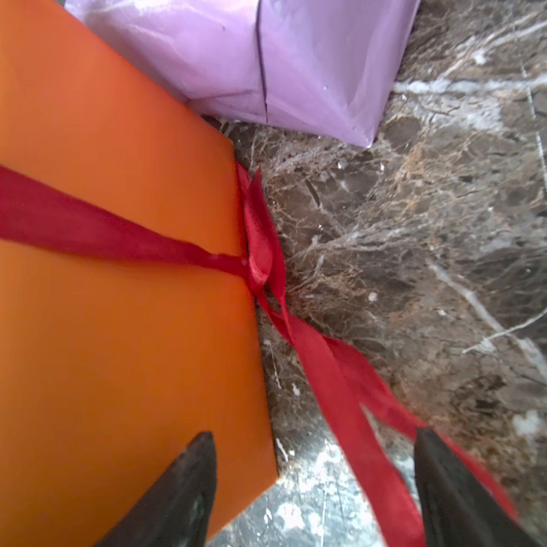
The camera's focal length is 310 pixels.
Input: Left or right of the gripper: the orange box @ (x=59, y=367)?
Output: Going by the photo, left.
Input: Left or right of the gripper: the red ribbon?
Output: Going by the photo, left.
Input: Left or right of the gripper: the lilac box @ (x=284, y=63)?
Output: Going by the photo, left.
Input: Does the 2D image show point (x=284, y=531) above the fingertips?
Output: No.
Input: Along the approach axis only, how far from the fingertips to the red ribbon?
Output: 16 mm from the fingertips.
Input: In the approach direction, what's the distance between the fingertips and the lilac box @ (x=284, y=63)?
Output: Around 57 mm forward.
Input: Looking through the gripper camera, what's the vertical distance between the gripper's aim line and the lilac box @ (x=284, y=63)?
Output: Jog 100 mm up.
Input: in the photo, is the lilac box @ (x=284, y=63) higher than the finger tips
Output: Yes.
